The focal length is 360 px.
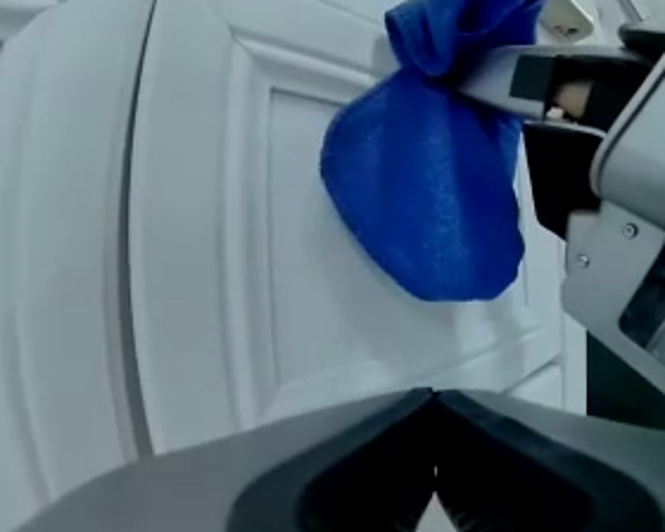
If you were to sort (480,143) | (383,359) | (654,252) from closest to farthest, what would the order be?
1. (654,252)
2. (480,143)
3. (383,359)

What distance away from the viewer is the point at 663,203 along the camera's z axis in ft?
0.238

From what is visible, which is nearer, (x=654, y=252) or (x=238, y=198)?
(x=654, y=252)

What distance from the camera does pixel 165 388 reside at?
12.6cm

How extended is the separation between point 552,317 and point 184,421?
269 millimetres

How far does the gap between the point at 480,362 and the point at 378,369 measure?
0.256 feet

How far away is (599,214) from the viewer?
4.11 inches

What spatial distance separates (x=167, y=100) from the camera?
0.126 metres

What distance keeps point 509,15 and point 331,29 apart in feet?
0.290

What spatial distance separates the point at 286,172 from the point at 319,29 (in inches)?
2.95

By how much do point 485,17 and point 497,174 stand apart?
74 mm

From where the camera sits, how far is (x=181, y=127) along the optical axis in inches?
5.08

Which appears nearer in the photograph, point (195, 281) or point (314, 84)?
point (195, 281)

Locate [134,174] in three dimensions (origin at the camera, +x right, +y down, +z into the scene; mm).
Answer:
(-70, -30, 122)

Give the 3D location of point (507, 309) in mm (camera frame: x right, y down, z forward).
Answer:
(121, 34, 233)

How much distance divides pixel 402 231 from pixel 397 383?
0.079 m

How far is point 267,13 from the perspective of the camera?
14.3 centimetres

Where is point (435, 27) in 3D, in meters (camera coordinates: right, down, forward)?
(0.039, -0.101, 0.127)

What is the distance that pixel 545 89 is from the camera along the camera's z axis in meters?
0.108

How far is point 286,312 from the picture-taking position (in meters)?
0.155

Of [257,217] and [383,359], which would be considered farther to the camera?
[383,359]

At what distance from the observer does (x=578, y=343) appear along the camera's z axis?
11.25 inches

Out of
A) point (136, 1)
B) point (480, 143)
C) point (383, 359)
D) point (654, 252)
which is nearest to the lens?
point (654, 252)
